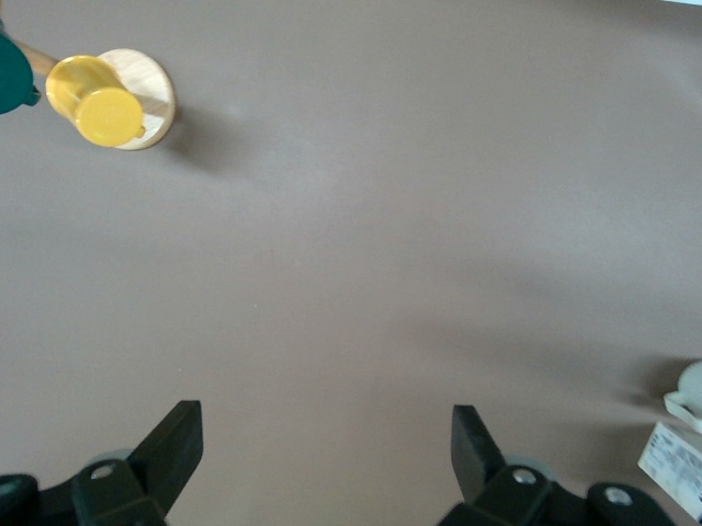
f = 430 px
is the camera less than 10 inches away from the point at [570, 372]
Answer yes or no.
No

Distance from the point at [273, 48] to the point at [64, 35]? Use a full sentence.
In the real scene, the point at [64, 35] and the point at [273, 48] are separated by 11.4 inches, point to point.

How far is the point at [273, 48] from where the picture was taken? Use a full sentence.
Seen from the camera, the point at [273, 48] lies at a depth of 21.9 inches.

